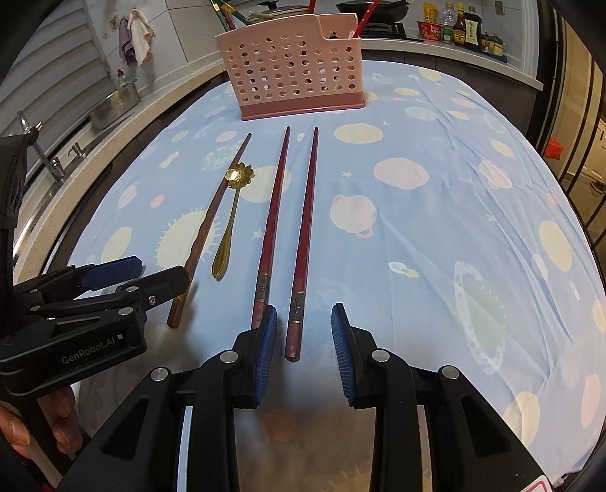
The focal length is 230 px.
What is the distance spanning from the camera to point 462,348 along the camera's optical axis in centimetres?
10.1

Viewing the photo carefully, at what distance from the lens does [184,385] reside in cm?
6.6

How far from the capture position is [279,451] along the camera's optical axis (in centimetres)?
8.9

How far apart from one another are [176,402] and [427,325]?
125 millimetres

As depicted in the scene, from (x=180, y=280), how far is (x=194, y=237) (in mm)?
60

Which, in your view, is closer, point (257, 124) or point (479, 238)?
point (479, 238)

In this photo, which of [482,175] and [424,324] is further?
[482,175]

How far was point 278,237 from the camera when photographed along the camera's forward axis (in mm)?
165

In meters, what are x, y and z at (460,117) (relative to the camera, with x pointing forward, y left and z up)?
(0.237, -0.223, 0.196)

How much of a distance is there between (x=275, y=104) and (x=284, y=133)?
0.074 meters

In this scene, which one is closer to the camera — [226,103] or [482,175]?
[482,175]

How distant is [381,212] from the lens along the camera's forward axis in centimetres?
16.3

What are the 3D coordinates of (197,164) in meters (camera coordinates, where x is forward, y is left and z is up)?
(0.249, 0.129, 0.109)

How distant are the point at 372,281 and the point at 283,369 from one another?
7.2cm

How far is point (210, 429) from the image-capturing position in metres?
0.045

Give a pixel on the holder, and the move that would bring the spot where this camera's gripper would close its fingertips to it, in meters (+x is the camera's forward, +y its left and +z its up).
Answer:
(291, 64), offset (0.098, 0.017, 0.280)

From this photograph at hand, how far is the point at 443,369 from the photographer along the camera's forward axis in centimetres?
6.6

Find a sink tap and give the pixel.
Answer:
(57, 166)

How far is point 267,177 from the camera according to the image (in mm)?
207
